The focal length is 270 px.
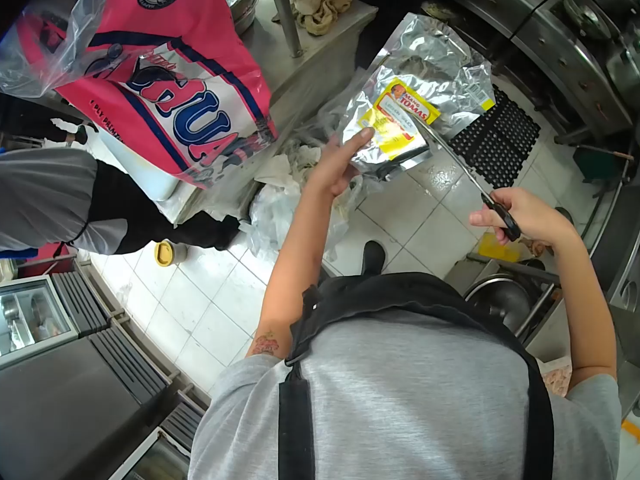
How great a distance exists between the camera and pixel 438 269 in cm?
123.2

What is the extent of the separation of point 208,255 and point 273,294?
1180mm

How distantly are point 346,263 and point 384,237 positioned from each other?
0.753 feet

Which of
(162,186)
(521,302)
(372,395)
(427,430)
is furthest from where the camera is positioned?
(521,302)

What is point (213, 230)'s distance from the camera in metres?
1.223

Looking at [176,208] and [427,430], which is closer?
[427,430]

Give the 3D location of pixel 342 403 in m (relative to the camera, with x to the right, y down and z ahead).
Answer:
(0.015, 0.122, 0.173)

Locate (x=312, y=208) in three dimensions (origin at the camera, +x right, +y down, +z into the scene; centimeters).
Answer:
(-1.2, -4.8, 40.7)

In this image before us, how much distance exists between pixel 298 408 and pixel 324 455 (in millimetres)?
45

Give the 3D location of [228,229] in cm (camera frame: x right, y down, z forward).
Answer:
(-47.1, -6.0, 132.0)

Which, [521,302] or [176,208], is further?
[521,302]

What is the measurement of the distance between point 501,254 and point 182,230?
1.454 metres

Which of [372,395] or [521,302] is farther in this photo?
[521,302]

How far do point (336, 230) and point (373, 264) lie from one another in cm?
60.8

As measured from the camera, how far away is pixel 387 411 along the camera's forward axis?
157 mm

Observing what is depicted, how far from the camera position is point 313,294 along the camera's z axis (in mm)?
272

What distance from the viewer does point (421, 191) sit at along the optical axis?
1273mm

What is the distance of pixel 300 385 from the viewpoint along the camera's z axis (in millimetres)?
194

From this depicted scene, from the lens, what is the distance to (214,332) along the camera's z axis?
1.406 m

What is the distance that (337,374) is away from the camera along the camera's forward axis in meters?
0.194

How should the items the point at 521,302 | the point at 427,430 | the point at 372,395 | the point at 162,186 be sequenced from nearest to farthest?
the point at 427,430 → the point at 372,395 → the point at 162,186 → the point at 521,302

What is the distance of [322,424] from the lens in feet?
0.527

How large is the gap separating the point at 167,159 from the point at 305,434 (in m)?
0.322
